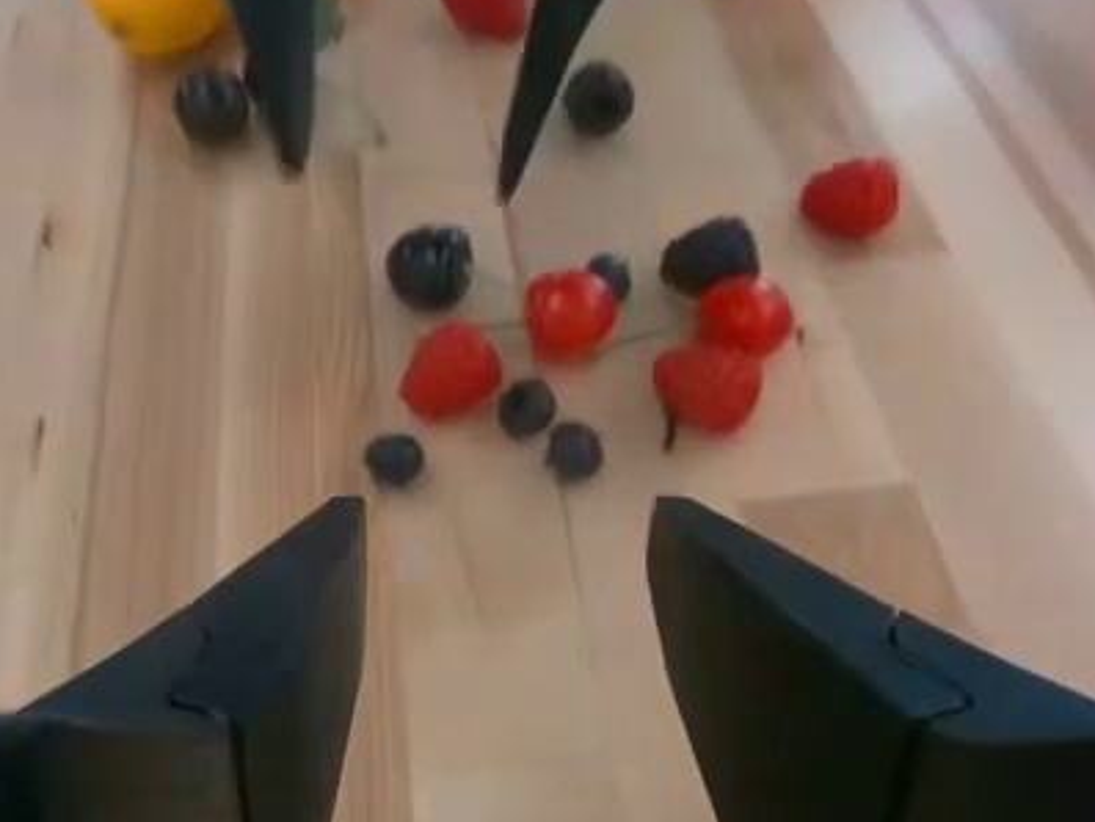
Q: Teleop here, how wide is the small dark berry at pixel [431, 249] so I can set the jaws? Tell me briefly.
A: Close to 2.3 cm.
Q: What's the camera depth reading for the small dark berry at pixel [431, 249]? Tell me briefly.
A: Approximately 24.8 cm.
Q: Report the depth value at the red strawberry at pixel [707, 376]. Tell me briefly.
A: 22.5 cm, roughly.
